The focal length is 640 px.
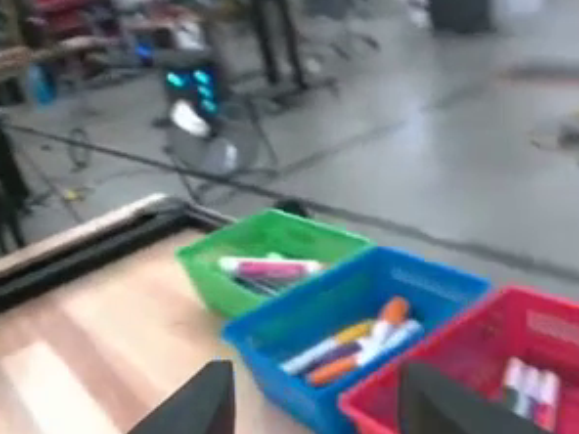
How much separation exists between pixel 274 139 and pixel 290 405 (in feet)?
12.68

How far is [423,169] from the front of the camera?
10.862 ft

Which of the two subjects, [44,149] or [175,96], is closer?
[175,96]

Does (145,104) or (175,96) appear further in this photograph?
(145,104)

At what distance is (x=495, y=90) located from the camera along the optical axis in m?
4.28

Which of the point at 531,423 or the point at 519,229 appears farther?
the point at 519,229

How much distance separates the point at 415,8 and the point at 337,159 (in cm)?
241.3

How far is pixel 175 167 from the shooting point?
3754 mm

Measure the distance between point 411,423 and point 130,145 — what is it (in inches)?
167.38

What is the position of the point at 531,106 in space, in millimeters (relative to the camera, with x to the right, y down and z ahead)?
(1399, -633, 3841)

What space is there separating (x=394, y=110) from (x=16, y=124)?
9.155ft

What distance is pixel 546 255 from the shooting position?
2.27 metres

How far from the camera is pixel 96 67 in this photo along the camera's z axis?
4955 mm

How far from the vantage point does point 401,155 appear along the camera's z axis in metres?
3.57

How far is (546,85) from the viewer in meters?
4.21

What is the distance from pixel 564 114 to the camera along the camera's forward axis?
11.845 feet

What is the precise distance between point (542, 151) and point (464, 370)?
304.6 centimetres

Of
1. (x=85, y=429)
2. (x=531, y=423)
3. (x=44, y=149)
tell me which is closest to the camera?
(x=531, y=423)

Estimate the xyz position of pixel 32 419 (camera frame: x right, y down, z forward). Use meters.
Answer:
(-0.200, 0.157, 0.469)

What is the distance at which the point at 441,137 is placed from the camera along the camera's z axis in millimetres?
3704

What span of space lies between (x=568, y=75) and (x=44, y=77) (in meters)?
3.72

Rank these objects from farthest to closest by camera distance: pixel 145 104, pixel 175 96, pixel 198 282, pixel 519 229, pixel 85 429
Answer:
pixel 145 104
pixel 175 96
pixel 519 229
pixel 198 282
pixel 85 429

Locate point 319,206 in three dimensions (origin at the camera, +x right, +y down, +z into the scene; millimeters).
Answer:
(141, -46, 3112)
